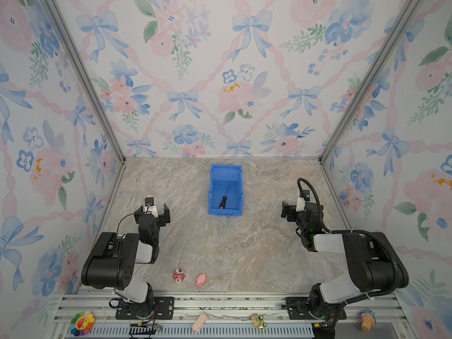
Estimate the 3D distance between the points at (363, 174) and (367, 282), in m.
0.649
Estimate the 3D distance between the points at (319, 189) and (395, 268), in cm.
69.3
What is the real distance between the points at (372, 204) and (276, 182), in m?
0.414
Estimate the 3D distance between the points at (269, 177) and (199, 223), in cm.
45.7
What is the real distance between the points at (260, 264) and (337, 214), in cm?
47.0
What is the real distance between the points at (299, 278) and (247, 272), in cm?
20.4
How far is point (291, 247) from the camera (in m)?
0.900
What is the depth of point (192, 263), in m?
0.860
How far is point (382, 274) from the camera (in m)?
0.451
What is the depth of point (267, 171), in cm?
117.0
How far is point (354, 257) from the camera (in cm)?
48.1
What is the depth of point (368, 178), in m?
0.920
